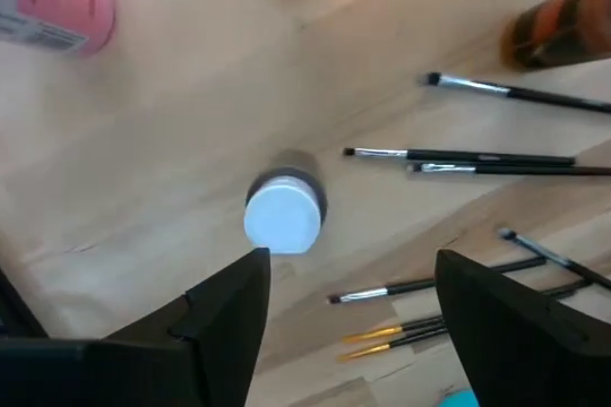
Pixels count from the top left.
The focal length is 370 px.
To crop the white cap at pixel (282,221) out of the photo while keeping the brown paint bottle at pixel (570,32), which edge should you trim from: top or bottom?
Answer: bottom
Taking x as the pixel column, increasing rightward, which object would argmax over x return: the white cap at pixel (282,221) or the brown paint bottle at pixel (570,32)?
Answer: the brown paint bottle
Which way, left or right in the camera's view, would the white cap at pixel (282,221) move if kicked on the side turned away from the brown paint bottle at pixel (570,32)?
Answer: right
